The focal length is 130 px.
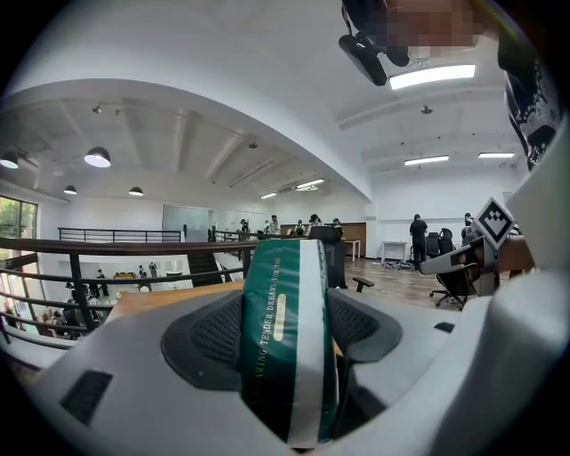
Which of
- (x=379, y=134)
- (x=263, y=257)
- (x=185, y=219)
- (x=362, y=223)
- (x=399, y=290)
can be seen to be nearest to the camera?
(x=263, y=257)

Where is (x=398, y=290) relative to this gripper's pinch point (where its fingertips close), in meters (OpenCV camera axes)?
(2.108, 1.134, 1.764)

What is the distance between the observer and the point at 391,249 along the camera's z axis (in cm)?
368.6

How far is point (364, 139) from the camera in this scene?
2789 millimetres

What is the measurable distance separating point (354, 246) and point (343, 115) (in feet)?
12.69

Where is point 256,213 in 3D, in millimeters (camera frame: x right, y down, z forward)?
(-1225, -607, 6196)

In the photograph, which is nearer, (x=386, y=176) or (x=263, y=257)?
(x=263, y=257)

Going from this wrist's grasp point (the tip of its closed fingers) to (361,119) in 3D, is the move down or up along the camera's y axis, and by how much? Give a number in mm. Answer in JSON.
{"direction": "up", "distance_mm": 2295}

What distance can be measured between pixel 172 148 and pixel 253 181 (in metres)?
3.42

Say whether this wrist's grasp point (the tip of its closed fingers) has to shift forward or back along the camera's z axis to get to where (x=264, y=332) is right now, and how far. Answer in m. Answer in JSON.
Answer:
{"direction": "back", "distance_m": 0.039}

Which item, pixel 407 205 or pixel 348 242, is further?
pixel 348 242

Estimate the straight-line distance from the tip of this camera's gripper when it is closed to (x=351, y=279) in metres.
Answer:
3.31

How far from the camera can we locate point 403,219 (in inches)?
135.04

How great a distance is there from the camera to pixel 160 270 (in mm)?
3962

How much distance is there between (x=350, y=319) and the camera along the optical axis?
0.216 feet

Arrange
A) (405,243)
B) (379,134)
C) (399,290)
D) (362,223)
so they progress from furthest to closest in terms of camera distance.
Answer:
(362,223)
(405,243)
(379,134)
(399,290)

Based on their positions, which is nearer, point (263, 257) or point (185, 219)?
point (263, 257)

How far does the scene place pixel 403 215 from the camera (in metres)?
3.40

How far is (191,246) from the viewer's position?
796 millimetres

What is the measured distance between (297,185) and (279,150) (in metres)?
1.71

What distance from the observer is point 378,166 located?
368.2 cm

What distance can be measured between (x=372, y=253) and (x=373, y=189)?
2.26 meters

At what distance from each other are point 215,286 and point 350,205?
17.387ft

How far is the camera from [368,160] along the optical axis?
11.318 ft

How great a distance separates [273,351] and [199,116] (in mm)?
3918

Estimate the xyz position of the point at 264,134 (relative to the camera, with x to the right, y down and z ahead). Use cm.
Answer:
(-19.3, -98.3, 126.0)

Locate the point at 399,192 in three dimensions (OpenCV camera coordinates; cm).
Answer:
(374.4, -107.9, 346.9)
